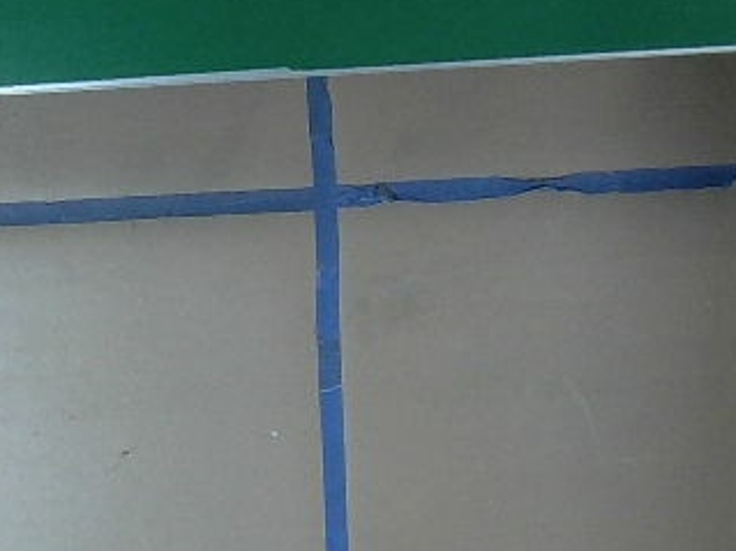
point <612, 190> observed depth: 47.7 centimetres.
point <612, 74>–point <697, 38> distance: 7.4 centimetres.
distance camera to point <697, 38>: 39.8 centimetres.
